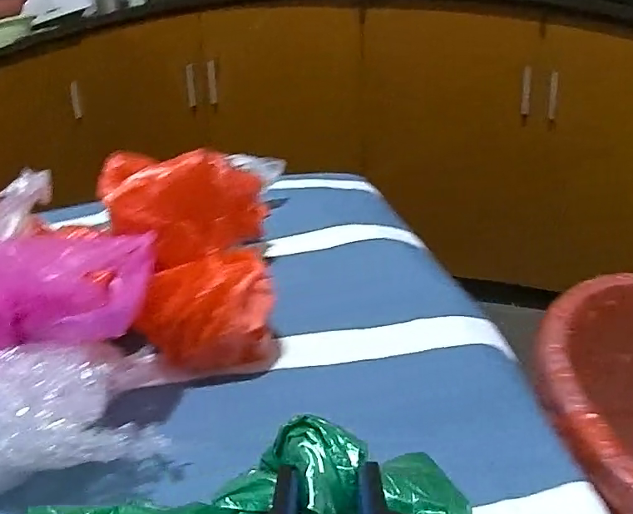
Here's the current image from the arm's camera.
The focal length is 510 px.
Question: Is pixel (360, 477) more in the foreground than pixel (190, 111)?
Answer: yes

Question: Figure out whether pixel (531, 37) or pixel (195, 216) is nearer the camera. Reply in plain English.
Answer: Pretty sure it's pixel (195, 216).

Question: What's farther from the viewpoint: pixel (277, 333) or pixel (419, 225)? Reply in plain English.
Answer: The more distant is pixel (419, 225).

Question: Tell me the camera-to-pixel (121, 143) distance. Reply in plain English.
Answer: It's about 131.7 cm away.

